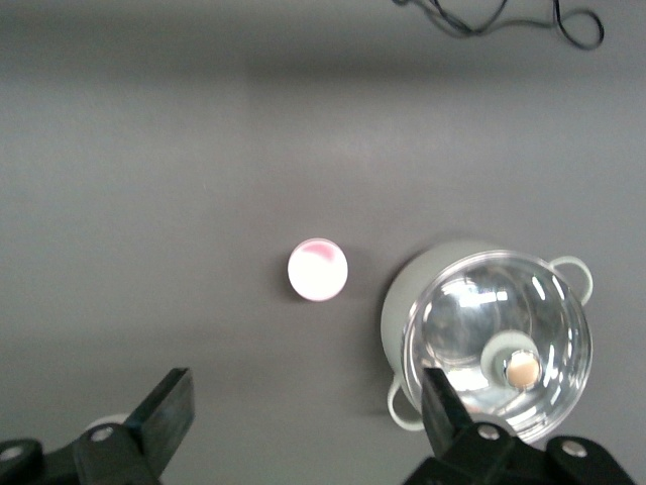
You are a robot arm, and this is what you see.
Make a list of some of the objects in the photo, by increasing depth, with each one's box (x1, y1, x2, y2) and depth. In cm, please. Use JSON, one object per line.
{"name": "white round object", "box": [480, 330, 538, 385], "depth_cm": 43.7}
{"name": "white pot", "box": [382, 240, 593, 441], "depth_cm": 50.6}
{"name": "white round object", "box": [288, 238, 348, 301], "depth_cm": 52.5}
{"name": "glass pot lid", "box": [402, 251, 593, 442], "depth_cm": 57.6}
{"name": "white round object", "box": [86, 413, 129, 430], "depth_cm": 58.6}

